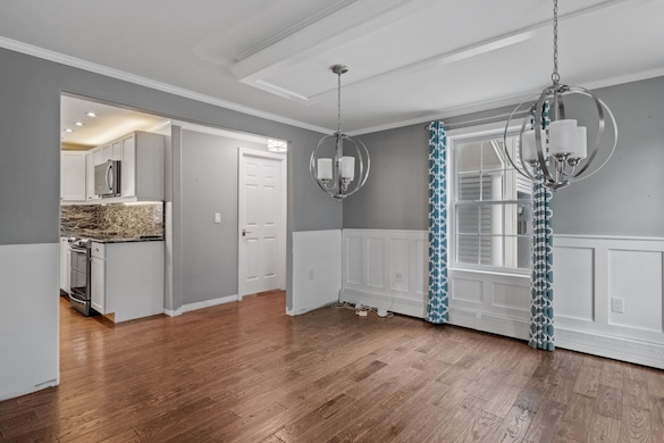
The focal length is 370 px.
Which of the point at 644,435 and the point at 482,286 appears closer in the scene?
the point at 644,435

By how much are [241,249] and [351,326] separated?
2.21 meters

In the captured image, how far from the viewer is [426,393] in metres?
2.70

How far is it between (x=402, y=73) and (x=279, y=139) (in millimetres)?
1990

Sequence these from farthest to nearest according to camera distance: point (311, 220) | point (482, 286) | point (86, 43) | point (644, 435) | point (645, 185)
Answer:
point (311, 220) → point (482, 286) → point (645, 185) → point (86, 43) → point (644, 435)

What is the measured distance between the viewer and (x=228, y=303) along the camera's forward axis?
535cm

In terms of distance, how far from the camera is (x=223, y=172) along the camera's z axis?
209 inches

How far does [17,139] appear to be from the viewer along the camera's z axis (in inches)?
105

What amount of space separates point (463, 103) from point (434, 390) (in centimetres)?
290

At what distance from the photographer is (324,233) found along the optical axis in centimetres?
520

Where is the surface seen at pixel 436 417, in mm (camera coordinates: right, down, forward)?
(677, 1269, 2394)

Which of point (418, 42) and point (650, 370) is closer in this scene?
point (418, 42)

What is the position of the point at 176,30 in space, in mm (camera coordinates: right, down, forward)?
(-1039, -1278, 2439)

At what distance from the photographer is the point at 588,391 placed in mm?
2713

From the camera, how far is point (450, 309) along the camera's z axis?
434 cm

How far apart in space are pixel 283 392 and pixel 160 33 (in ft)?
8.74

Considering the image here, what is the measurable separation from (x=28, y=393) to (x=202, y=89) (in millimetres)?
2808

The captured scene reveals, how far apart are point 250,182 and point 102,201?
2.26m

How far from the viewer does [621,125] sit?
3.22 m

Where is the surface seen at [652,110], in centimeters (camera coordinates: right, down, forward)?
(272, -94, 308)

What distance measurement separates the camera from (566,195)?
11.4ft

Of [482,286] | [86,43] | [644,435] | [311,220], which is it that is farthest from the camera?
[311,220]

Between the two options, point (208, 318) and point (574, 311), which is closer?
point (574, 311)
